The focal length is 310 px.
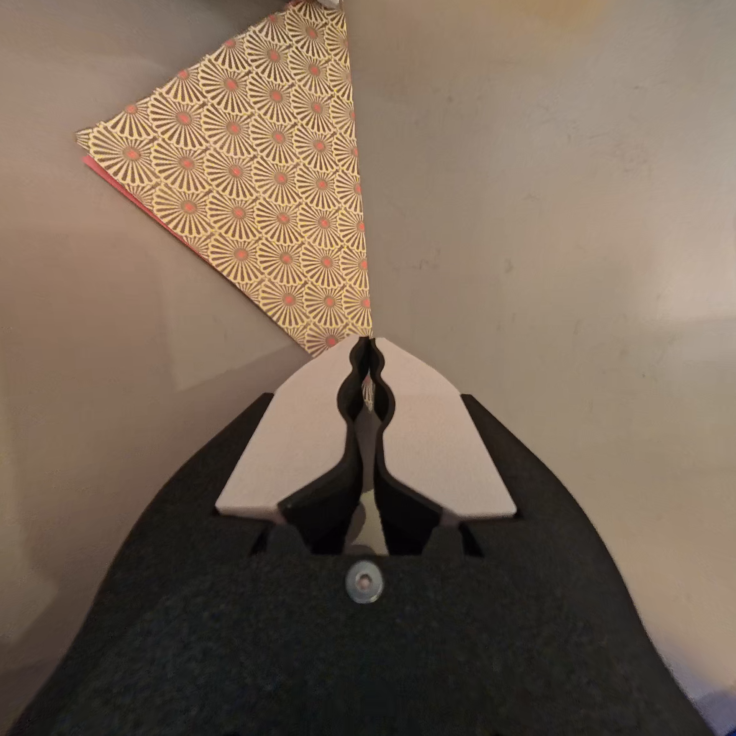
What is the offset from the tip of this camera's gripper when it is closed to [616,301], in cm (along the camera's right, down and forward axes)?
(15.9, -3.2, 5.4)

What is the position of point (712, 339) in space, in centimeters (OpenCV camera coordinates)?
(24.9, -2.0, 22.3)

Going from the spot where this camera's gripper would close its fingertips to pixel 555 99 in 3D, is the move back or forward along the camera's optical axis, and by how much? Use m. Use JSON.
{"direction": "forward", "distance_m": 0.047}

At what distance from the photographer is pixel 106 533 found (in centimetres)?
11.2

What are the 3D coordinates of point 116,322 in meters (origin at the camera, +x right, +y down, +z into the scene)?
(-0.094, -0.017, 0.116)

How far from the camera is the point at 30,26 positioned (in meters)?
0.11

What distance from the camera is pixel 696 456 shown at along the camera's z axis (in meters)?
0.21

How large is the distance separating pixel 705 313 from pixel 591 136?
15.0 cm

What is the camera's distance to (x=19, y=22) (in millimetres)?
112

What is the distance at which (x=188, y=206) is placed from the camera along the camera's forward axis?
12.5cm

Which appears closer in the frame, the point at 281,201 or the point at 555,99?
the point at 281,201

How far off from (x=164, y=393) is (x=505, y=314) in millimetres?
168

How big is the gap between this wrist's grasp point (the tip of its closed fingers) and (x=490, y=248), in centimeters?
9.1

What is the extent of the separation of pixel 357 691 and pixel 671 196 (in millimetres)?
323

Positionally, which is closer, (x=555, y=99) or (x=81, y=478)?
(x=81, y=478)

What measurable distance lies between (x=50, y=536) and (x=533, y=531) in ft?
0.50

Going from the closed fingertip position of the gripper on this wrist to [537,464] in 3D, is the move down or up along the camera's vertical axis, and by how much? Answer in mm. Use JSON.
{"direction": "down", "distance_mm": 34}

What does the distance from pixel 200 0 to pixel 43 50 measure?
2.53 inches

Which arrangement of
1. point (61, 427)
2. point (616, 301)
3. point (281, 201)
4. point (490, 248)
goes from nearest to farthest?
point (61, 427)
point (281, 201)
point (490, 248)
point (616, 301)

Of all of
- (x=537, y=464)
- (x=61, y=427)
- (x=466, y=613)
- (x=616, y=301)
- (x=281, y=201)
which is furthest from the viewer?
(x=616, y=301)

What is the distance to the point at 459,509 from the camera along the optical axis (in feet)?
0.21

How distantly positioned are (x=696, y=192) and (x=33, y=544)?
42.0 cm

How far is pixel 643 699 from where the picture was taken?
39 millimetres

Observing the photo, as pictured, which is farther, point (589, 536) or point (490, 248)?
point (490, 248)

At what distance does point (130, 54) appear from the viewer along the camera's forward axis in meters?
0.12

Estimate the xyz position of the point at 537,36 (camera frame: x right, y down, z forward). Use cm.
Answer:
(10.3, -20.1, 18.8)

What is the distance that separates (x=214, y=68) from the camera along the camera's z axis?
0.13 m
